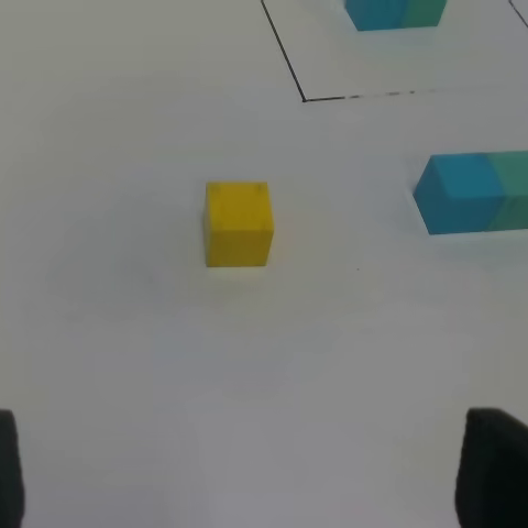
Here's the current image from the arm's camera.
Q: Sideways move to line up with the sky-blue cube at pixel (x=459, y=193), please. Answer in a sentence.
A: It comes to 15.2 cm right.
Q: How far the fingers are from the yellow cube at pixel (x=239, y=224)? Tell me briefly.
A: 29.4 cm in a straight line.
